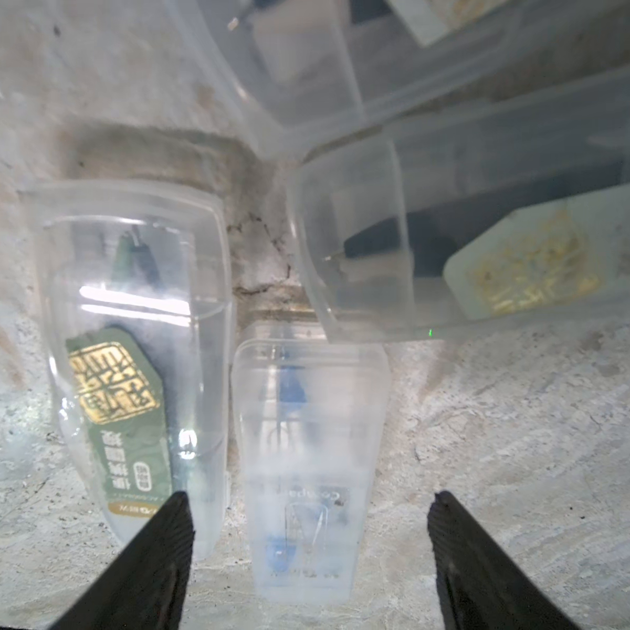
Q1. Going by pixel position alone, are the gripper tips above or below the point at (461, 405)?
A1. Below

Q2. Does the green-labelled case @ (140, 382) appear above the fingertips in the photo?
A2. Yes

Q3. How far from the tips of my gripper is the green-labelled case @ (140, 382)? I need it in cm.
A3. About 5.5 cm

